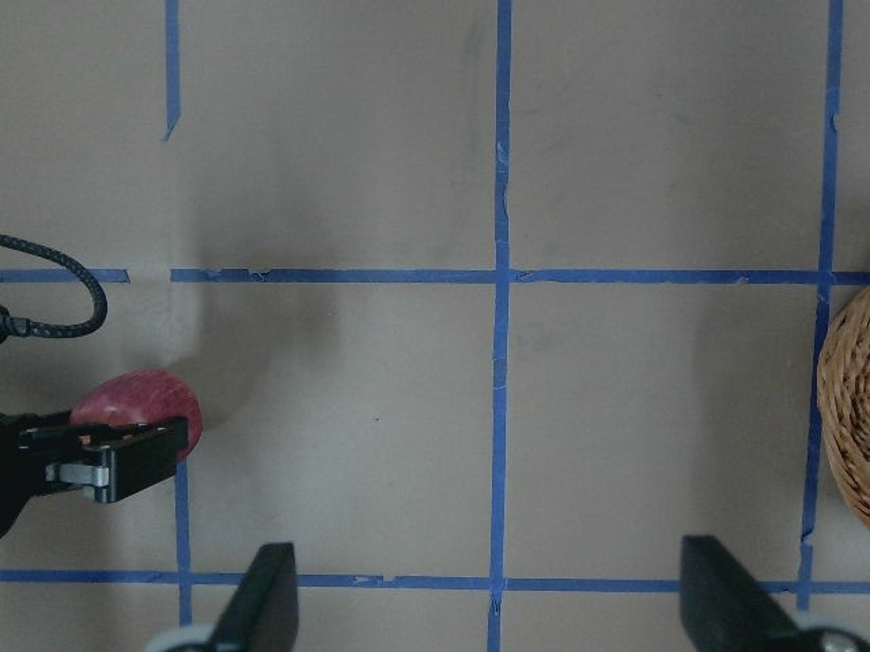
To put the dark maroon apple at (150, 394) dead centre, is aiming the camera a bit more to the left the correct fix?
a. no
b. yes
b
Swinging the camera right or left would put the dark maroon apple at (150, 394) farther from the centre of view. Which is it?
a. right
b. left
a
